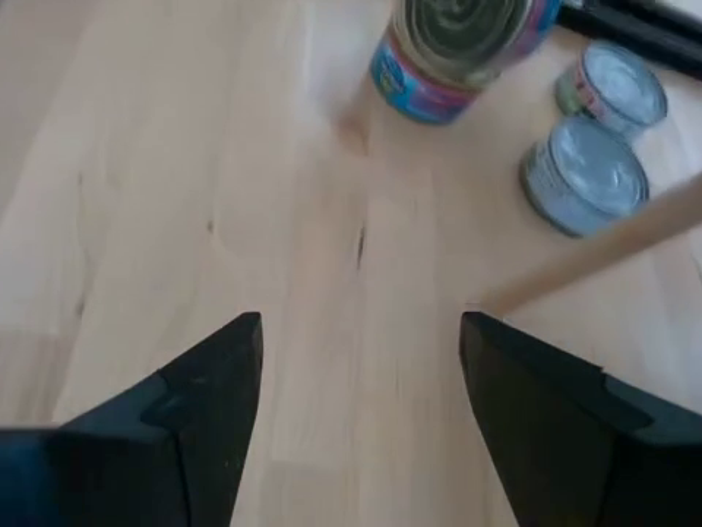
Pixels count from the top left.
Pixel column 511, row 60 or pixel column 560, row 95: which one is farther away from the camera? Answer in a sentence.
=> Seen from the camera, of pixel column 511, row 60 and pixel column 560, row 95 the further one is pixel column 560, row 95.
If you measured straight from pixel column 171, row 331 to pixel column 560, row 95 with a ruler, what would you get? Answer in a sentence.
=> In the real scene, pixel column 171, row 331 and pixel column 560, row 95 are separated by 14.3 inches, point to point.
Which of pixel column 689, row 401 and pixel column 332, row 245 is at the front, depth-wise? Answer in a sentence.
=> Of pixel column 689, row 401 and pixel column 332, row 245, the shallower in depth is pixel column 332, row 245.
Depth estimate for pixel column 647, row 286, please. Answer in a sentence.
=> From the lens, pixel column 647, row 286 is about 14.3 inches away.
